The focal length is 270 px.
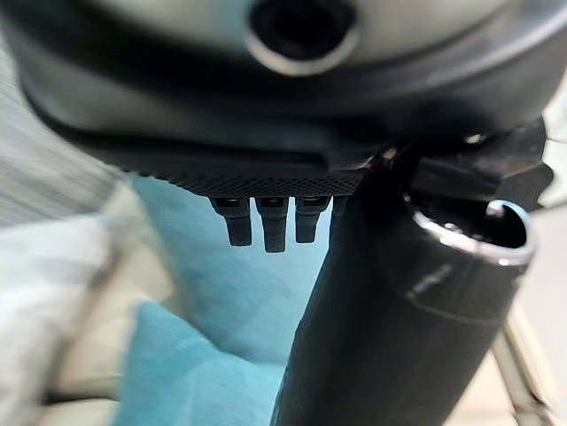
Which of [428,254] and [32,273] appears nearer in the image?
[428,254]

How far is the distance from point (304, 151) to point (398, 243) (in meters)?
0.038

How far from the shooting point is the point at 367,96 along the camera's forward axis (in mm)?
55

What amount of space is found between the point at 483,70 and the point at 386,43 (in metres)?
0.020

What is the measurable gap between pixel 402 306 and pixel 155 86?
84mm

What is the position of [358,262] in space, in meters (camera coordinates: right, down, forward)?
(0.020, 0.013, 0.087)

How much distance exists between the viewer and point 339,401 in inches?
3.61

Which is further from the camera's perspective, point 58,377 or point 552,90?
point 58,377

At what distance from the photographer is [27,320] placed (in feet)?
0.837

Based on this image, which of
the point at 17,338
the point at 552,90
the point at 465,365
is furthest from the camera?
the point at 17,338

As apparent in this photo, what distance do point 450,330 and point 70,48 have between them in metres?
0.109

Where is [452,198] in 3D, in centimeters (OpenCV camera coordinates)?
(4.5, -0.7, 7.7)

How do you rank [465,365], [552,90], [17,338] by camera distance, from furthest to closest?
[17,338], [465,365], [552,90]

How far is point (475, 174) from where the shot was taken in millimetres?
74

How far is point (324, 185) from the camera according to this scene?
8.8 centimetres

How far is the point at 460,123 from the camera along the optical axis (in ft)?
0.201

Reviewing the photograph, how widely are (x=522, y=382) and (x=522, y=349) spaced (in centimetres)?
7.8

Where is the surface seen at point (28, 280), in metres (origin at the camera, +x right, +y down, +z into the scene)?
(-0.278, 0.059, 0.275)

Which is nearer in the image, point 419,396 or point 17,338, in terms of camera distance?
point 419,396

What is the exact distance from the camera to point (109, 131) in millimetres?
59

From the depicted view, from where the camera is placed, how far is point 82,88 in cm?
5.2

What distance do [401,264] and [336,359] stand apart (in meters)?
0.040

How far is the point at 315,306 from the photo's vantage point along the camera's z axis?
0.337ft
